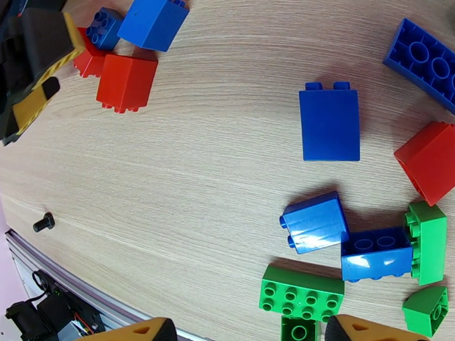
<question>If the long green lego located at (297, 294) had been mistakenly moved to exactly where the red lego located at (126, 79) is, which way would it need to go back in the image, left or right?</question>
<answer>right</answer>
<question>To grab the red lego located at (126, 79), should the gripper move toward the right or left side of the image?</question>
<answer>left</answer>
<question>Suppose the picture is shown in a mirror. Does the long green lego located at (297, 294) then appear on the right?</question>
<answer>no</answer>
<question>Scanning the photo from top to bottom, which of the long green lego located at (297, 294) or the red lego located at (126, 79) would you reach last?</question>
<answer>the long green lego</answer>
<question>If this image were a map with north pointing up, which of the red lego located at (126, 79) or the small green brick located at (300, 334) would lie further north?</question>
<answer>the red lego</answer>
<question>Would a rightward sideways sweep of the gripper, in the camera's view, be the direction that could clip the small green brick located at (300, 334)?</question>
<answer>yes</answer>
